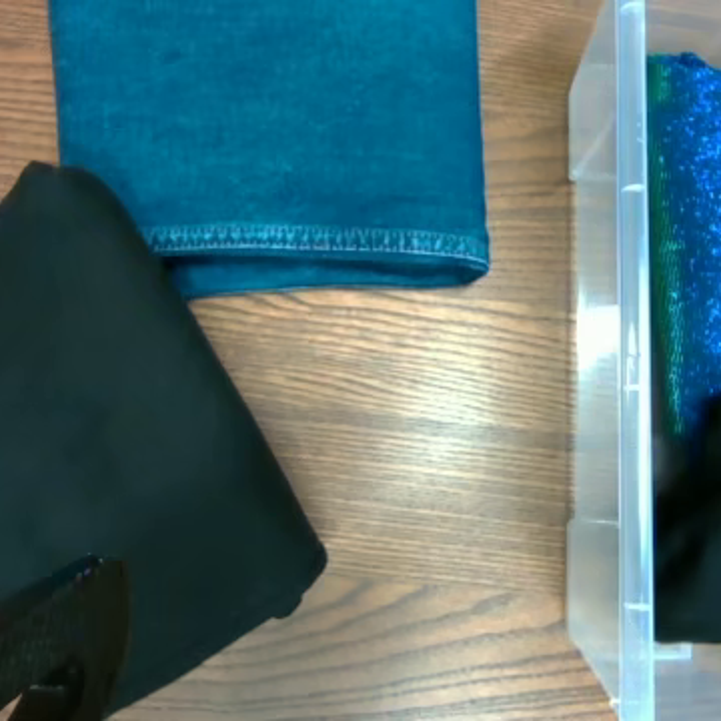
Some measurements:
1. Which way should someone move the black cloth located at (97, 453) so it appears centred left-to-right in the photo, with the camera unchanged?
Right
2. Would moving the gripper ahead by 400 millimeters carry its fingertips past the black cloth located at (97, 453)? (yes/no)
Yes
